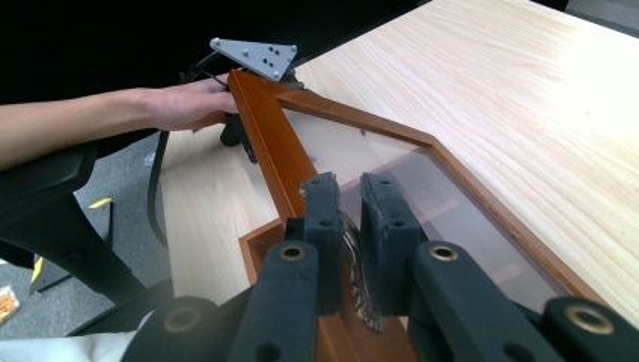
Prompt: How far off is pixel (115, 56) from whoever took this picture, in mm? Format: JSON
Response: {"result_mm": 623}

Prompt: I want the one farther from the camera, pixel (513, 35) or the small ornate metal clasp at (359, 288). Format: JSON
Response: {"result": "pixel (513, 35)"}

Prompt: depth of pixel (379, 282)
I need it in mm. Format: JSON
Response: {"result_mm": 82}

